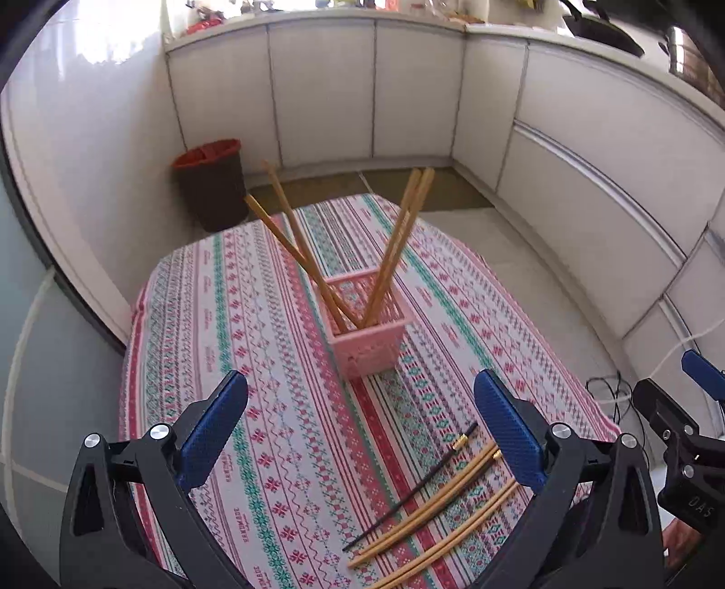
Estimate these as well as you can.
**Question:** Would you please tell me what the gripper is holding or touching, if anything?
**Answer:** The gripper isn't holding anything; its jaws are open and empty.

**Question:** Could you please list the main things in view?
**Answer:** Table with cloth, basket, chopsticks, bin, cabinets, pan, gripper

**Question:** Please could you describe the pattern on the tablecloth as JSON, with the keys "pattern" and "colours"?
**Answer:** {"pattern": "stripes with small geometric motifs", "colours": ["white", "red", "pink", "green"]}

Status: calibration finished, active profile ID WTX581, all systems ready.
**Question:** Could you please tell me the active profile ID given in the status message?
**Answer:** The active profile ID is WTX581.

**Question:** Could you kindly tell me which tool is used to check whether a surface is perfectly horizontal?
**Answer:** A spirit level

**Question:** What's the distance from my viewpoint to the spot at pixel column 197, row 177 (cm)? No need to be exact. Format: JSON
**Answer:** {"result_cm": 74}

